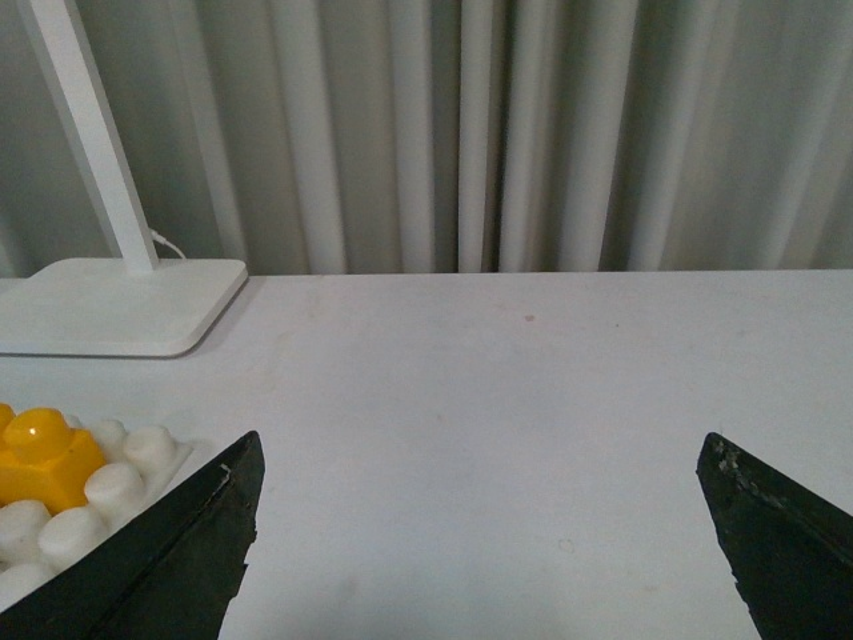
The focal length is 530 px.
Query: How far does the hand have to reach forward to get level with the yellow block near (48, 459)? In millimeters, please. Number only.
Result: 128
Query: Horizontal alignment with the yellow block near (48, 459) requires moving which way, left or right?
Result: left
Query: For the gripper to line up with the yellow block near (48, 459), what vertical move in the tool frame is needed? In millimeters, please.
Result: down by 129
